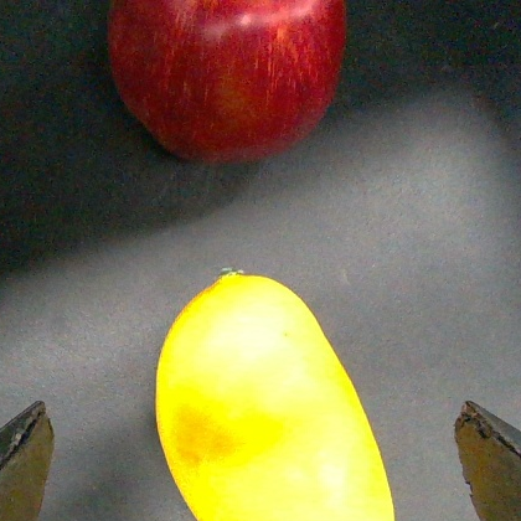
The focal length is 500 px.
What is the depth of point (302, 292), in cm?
18.3
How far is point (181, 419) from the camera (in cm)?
13.5
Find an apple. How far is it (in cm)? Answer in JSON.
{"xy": [228, 63], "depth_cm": 12.3}
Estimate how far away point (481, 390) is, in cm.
18.9
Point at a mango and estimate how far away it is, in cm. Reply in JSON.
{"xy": [272, 411], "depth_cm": 12.5}
